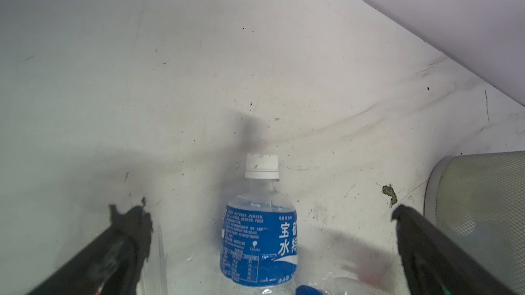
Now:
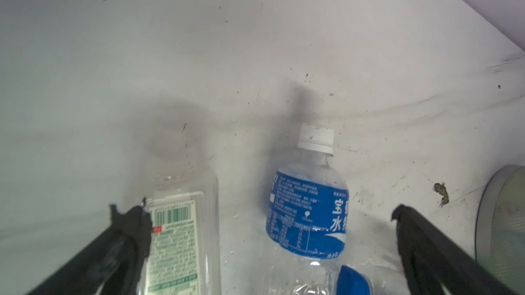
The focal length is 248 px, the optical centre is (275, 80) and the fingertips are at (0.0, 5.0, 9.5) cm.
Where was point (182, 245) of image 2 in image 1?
out of view
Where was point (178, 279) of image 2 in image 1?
out of view
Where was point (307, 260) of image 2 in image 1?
[258, 290]
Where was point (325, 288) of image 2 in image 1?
out of view
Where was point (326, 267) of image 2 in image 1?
[279, 293]
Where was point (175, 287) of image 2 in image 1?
out of view
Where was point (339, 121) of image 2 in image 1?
[286, 143]
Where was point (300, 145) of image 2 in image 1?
[247, 175]
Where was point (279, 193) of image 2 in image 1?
[228, 227]
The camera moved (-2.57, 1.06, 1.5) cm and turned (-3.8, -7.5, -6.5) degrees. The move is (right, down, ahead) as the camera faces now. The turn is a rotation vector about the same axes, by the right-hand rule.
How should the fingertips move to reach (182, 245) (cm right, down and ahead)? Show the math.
Same point in image 1: out of view, so can't triangulate
Depth ≈ 14.8 cm
Right of the camera ≈ -5.5 cm
Down from the camera ≈ 9.2 cm
From the fingertips = (right, down, depth) − fingertips = (-5.5, 9.2, 14.8) − (0.0, 5.0, 9.5) = (-5.5, 4.2, 5.3) cm
Between the fingers? no
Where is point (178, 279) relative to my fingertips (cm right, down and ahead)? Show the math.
Same point in image 1: out of view, so can't triangulate
Depth ≈ 14.5 cm
Right of the camera ≈ -5.7 cm
Down from the camera ≈ 10.9 cm
From the fingertips = (right, down, depth) − fingertips = (-5.7, 10.9, 14.5) − (0.0, 5.0, 9.5) = (-5.7, 5.9, 5.0) cm
Between the fingers? no
